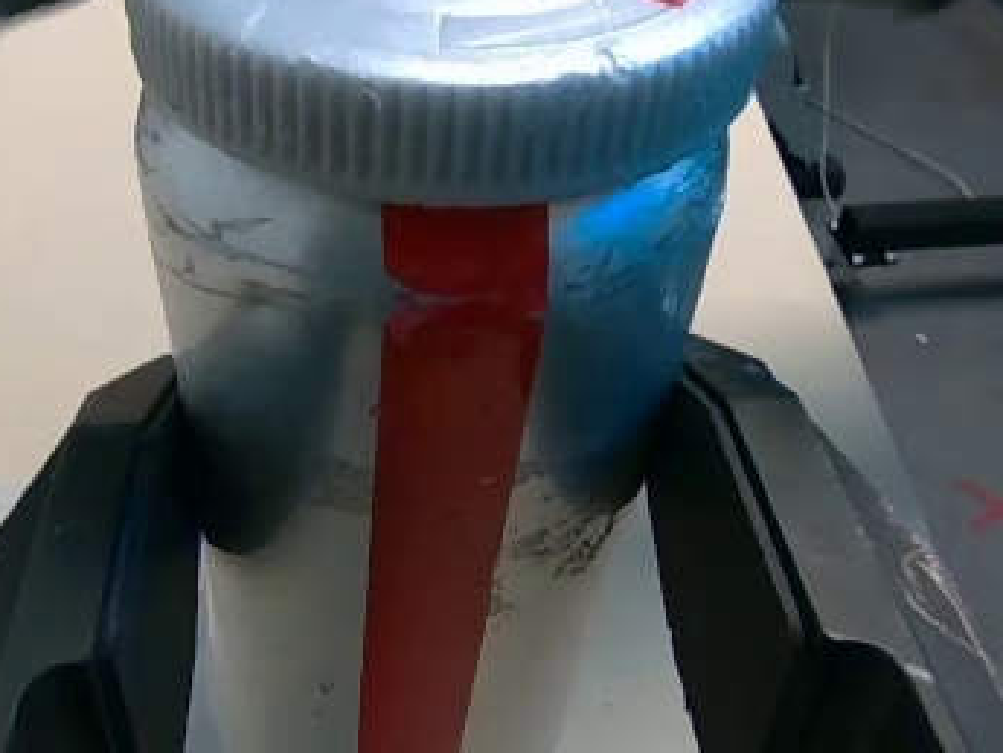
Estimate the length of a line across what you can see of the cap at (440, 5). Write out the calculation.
Physical span ≈ 4.7 cm
Edge pixels: (129, 5), (774, 5)
Span in the image = 774 − 129 = 645 px
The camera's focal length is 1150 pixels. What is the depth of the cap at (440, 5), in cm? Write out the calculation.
Depth = focal length × physical span ÷ span in the image = 1150 × 4.7 ÷ 645 = 8.4 cm
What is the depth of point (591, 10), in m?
0.080
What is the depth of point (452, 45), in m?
0.077
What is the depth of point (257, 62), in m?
0.077
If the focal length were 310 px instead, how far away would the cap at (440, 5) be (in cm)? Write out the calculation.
Depth = focal length × physical span ÷ span in the image = 310 × 4.7 ÷ 645 = 2.3 cm
